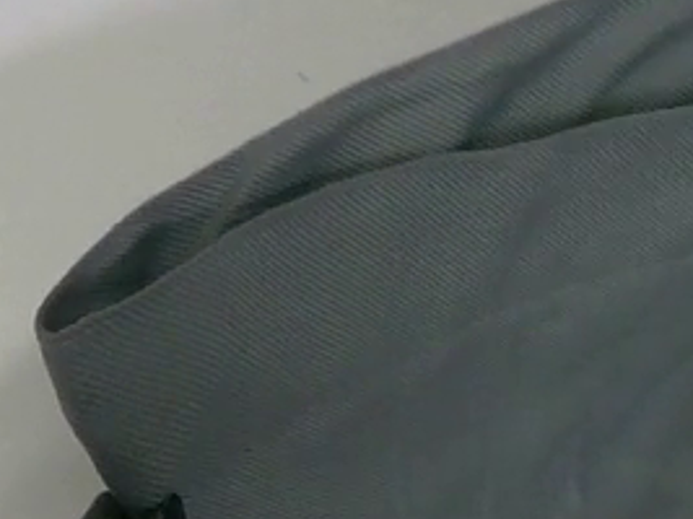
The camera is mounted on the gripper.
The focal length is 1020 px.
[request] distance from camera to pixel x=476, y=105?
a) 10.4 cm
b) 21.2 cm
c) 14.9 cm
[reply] b
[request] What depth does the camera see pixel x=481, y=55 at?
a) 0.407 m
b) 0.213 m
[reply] b
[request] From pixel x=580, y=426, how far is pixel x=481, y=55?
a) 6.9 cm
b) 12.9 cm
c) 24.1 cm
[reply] b
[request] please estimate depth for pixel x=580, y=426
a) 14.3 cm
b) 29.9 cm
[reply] b
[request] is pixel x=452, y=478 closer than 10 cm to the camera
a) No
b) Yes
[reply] a
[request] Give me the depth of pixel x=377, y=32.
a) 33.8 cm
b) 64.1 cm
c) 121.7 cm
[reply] a
